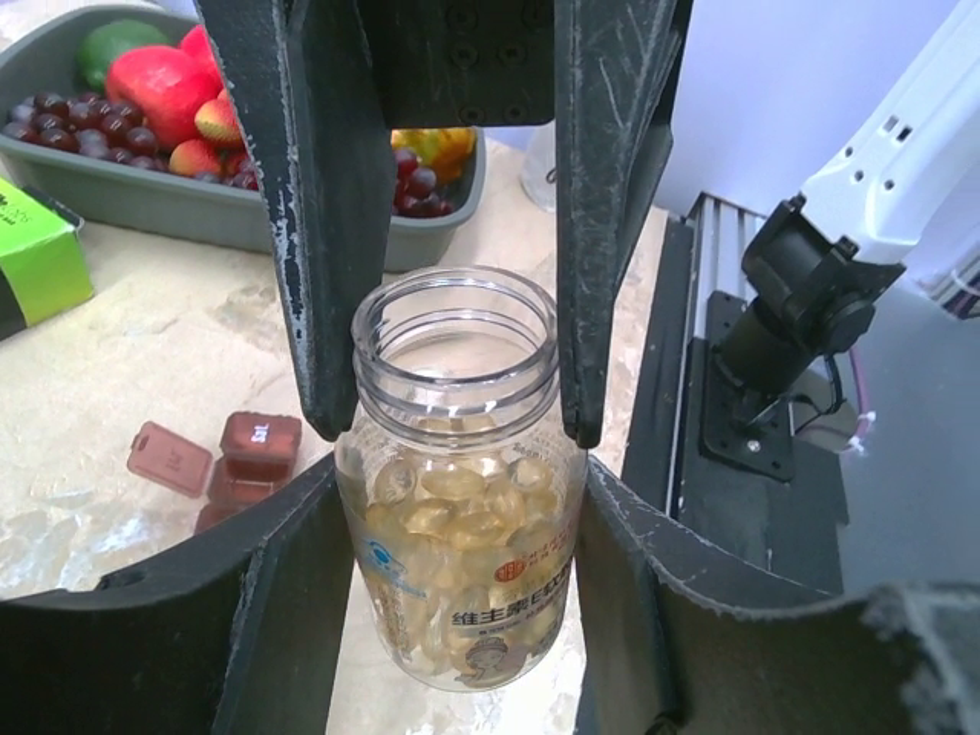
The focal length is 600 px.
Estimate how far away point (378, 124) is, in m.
0.127
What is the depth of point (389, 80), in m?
0.128
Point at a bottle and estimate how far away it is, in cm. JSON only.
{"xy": [461, 473], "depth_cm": 10.0}
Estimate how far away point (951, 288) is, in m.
0.656
